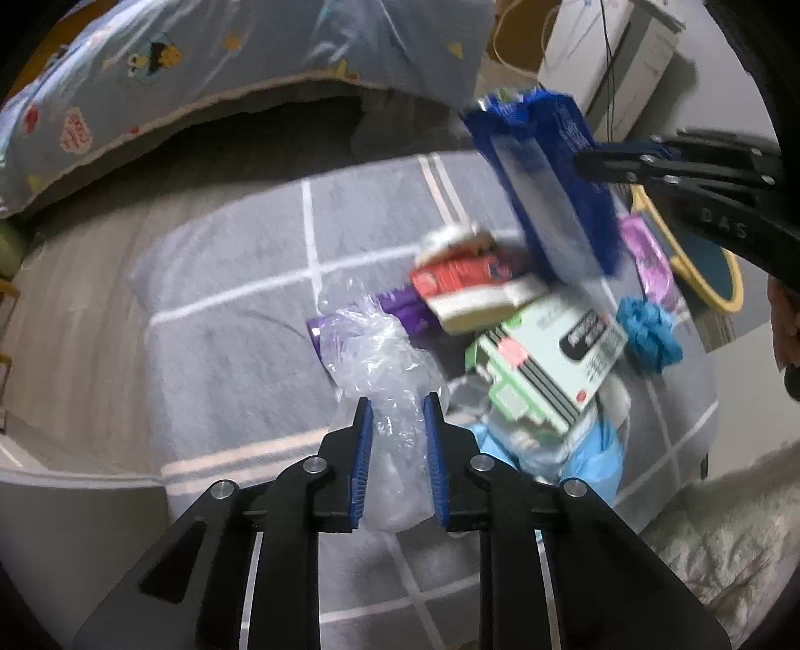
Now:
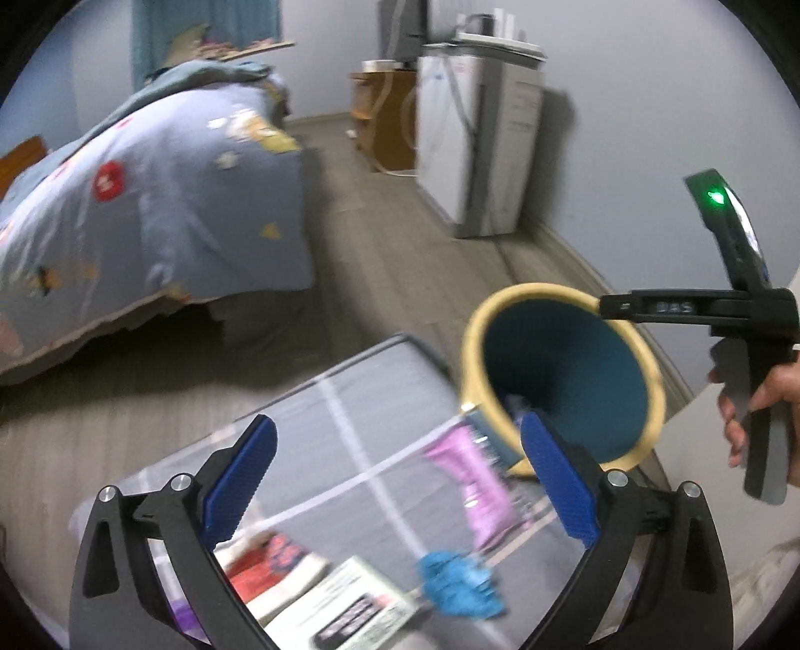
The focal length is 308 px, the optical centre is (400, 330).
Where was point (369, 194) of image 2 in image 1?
[490, 74]
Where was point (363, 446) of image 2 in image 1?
hidden
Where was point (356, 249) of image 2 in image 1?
hidden
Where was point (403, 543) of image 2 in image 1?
[602, 289]
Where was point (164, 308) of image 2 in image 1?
[302, 95]
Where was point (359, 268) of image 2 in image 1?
hidden
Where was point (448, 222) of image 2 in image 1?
hidden
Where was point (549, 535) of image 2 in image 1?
[685, 330]
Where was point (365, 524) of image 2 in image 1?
hidden
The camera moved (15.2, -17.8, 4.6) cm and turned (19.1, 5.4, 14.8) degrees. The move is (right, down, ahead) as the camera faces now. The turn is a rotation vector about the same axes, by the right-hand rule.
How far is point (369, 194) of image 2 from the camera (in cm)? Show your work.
Same point in image 1: (490, 74)
Lens distortion: too large to triangulate
Depth by eye ≈ 113.4 cm
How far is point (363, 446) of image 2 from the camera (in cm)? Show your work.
Same point in image 1: hidden, so can't triangulate
Depth by eye ≈ 27.0 cm
